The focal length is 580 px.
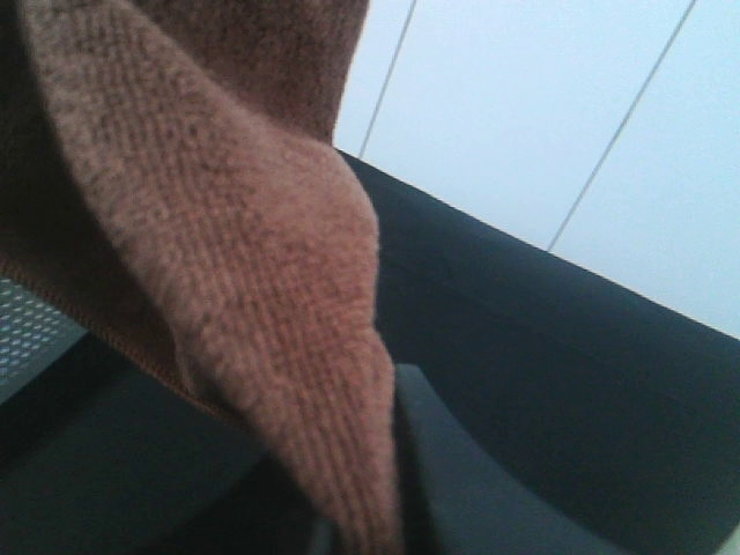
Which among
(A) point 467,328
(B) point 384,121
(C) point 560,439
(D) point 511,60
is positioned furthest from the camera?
(B) point 384,121

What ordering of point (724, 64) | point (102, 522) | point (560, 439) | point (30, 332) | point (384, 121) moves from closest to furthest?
1. point (102, 522)
2. point (30, 332)
3. point (560, 439)
4. point (724, 64)
5. point (384, 121)

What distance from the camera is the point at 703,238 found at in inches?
43.40

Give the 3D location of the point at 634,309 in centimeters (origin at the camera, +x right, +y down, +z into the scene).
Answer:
(32.9, 6.5, 72.6)

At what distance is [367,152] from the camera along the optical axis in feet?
4.20

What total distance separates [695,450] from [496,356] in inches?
10.20

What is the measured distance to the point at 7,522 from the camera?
0.36 m

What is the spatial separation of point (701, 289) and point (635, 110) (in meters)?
0.38

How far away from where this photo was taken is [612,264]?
46.72 inches

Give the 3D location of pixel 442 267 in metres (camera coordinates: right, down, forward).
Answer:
(0.094, 0.014, 0.756)

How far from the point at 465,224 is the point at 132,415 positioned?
464mm

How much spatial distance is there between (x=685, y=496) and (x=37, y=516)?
1.993ft

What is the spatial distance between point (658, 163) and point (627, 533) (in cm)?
74.2

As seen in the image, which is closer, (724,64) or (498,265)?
(498,265)

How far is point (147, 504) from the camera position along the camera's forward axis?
40.1cm

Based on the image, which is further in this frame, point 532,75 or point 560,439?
point 532,75

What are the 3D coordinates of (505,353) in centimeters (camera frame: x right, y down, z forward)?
(16.6, 11.8, 71.0)

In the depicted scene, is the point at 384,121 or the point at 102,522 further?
the point at 384,121

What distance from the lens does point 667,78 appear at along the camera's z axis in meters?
1.01

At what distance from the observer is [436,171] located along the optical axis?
48.69 inches

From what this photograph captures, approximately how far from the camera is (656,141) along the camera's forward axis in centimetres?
106.1

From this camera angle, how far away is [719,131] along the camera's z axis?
1.02 m

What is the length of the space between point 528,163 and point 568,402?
2.012 feet
